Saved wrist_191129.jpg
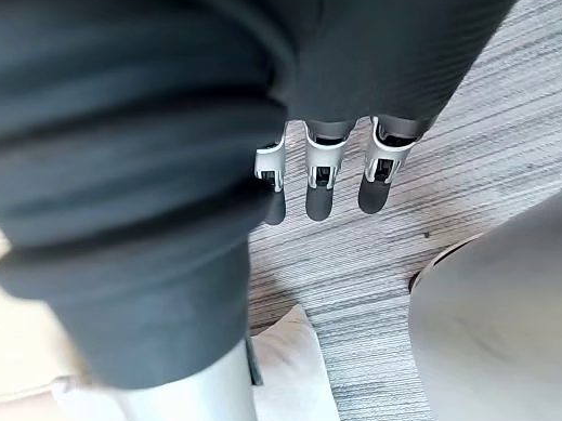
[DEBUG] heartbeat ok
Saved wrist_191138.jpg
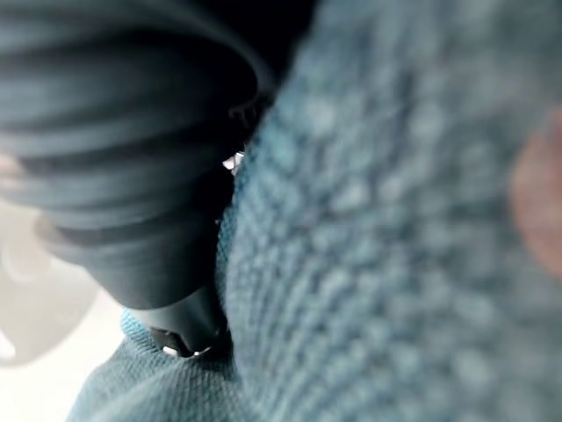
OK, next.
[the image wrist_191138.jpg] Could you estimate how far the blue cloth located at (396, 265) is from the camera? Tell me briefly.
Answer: 3.9 centimetres from the camera.
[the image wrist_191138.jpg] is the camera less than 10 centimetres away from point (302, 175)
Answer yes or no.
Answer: Yes
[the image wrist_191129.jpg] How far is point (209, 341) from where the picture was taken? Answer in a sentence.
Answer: Point (209, 341) sits about 6.2 centimetres away.
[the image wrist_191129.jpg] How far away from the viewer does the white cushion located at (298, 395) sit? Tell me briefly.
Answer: 44.4 centimetres, roughly.
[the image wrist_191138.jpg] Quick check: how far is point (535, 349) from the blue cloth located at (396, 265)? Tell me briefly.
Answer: ~1.8 centimetres
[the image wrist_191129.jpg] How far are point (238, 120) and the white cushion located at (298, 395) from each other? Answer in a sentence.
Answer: I get 48.0 centimetres.
